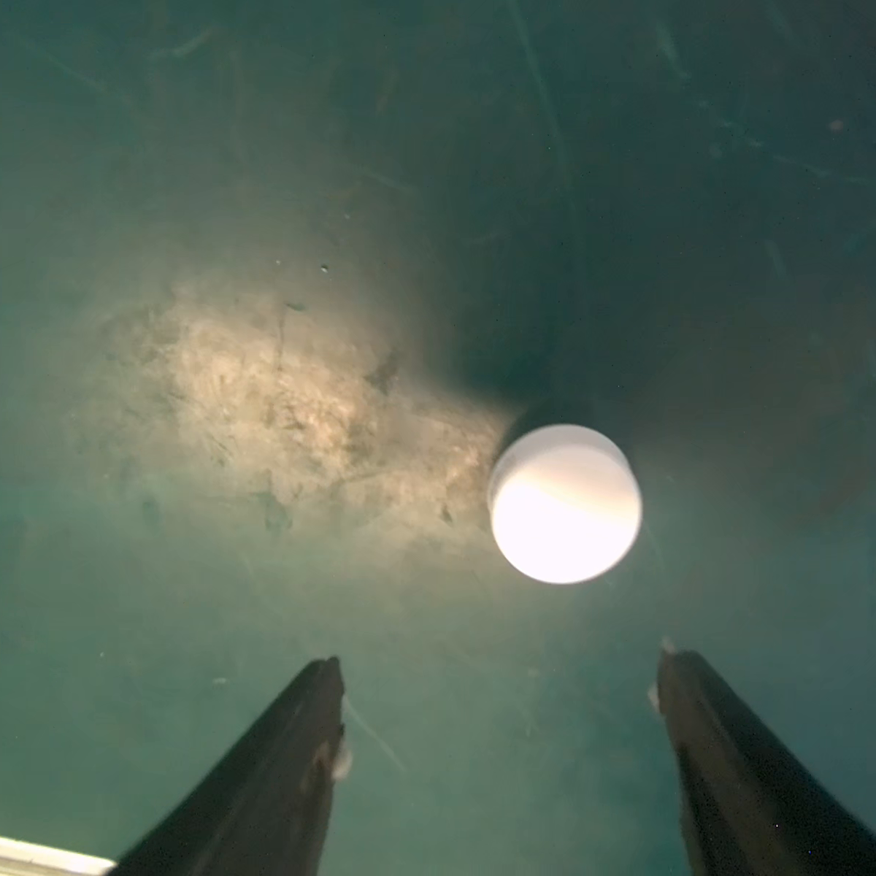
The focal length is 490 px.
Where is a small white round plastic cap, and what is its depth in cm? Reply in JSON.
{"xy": [563, 488], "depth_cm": 12.7}
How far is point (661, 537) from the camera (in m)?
0.146
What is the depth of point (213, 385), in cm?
12.4
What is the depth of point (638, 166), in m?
0.112
